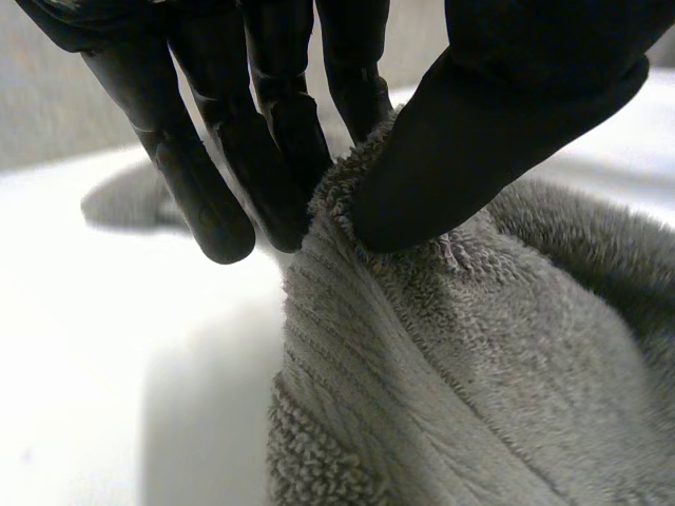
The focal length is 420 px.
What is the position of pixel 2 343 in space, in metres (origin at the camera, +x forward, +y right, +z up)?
(0.269, -0.220, -0.057)

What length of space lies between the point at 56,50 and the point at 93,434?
0.602 meters

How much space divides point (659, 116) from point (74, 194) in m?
0.762

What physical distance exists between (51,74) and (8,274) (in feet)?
1.315

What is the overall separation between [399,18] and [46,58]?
1.882 ft

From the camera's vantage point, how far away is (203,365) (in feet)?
0.816

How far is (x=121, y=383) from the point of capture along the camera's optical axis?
0.787ft

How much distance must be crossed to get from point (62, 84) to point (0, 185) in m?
0.170

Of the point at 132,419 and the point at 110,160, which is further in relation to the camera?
the point at 110,160

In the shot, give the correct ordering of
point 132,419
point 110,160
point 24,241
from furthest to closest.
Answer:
1. point 110,160
2. point 24,241
3. point 132,419

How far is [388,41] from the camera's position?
764 mm

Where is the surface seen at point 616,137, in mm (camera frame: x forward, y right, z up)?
(504, 341, 146)

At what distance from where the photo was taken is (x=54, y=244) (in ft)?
1.256

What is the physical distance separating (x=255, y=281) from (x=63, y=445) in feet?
0.486

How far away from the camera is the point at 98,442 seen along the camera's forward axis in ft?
0.689

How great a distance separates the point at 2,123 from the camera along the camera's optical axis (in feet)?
1.958

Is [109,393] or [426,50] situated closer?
[109,393]

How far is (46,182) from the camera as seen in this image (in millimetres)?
553

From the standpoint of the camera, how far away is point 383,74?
2.586 ft

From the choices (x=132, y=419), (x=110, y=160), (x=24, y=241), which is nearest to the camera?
(x=132, y=419)

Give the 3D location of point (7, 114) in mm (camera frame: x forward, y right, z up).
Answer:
(595, -479, 206)

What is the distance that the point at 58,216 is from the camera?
17.37 inches

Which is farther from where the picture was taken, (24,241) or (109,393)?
(24,241)
